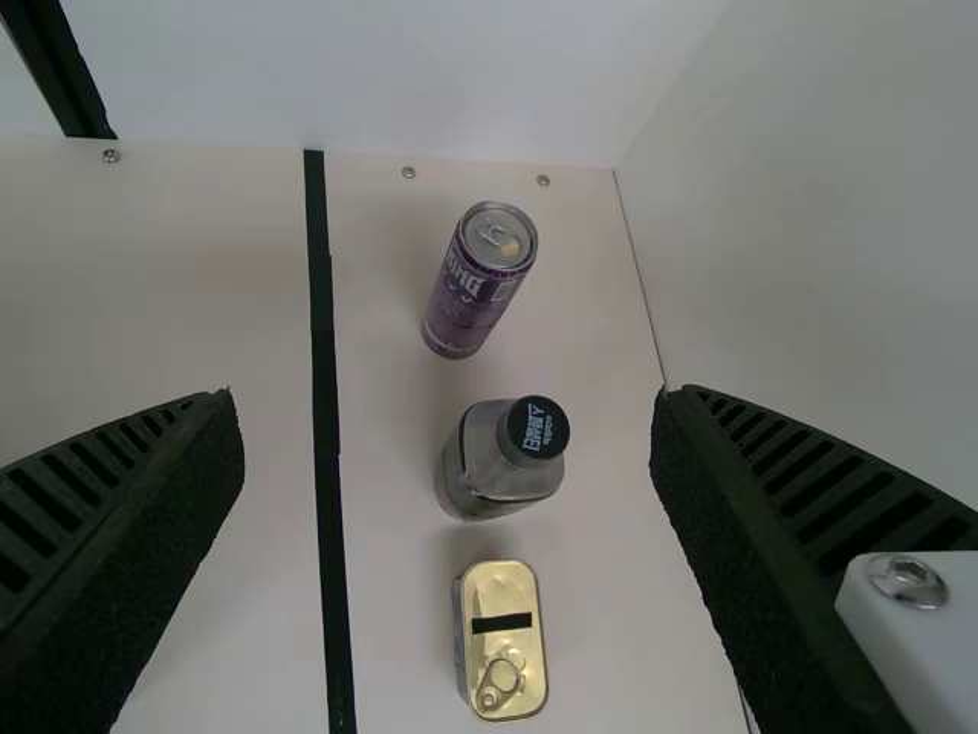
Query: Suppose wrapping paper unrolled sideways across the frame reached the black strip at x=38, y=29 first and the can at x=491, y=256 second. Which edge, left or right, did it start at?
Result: Left.
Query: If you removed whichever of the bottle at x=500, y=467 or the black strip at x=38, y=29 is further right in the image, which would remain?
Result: The black strip.
